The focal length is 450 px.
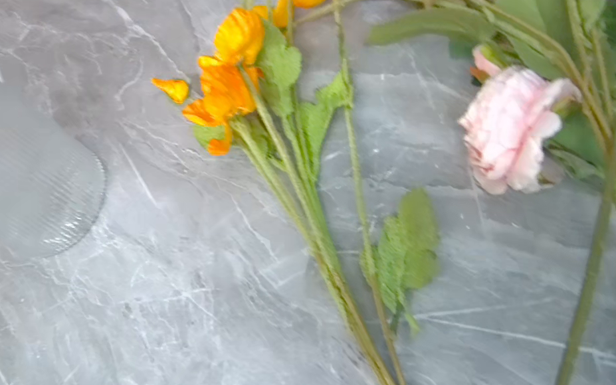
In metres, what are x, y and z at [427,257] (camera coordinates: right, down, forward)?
(0.064, 0.033, 0.265)

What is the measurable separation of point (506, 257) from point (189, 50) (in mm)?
268

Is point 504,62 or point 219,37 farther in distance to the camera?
point 504,62

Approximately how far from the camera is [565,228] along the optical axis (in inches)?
10.90

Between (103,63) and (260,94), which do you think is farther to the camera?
(103,63)

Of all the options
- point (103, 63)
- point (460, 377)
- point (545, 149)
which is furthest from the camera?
point (103, 63)

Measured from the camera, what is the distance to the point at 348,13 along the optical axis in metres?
0.35

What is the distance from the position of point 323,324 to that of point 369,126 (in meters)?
0.13

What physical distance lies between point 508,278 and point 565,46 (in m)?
0.13

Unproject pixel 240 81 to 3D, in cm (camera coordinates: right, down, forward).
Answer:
(-4.2, -6.3, 26.6)

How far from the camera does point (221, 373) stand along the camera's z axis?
0.26 m

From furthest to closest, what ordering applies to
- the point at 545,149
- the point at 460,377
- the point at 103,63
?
the point at 103,63 → the point at 545,149 → the point at 460,377

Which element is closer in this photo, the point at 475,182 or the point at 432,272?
the point at 432,272

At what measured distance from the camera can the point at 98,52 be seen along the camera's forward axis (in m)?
0.37

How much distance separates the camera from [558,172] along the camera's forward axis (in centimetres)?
28.7

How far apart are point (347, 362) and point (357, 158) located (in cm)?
11.9

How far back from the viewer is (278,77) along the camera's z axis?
0.30m

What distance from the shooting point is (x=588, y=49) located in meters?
0.27

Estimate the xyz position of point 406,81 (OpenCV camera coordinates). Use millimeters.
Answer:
(65, -73, 325)

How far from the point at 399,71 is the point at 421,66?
1.5 cm

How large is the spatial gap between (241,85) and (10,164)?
14.8 centimetres

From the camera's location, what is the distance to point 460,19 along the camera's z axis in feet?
0.92

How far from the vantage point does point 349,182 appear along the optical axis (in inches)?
11.84
